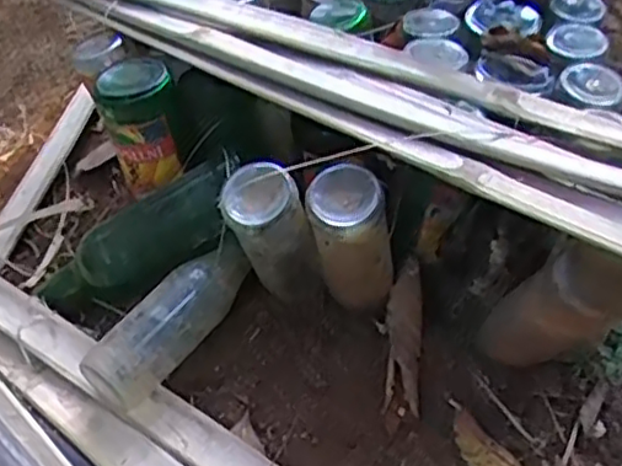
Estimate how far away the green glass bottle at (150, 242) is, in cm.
68.6
